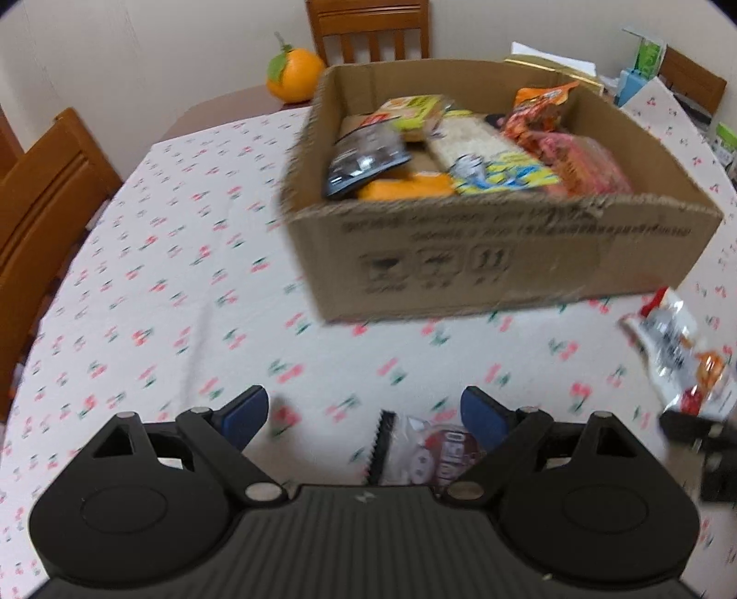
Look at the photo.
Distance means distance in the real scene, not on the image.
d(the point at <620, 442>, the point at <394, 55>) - 121.5 cm
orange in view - yes
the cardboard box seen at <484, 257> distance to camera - 14.4 cm
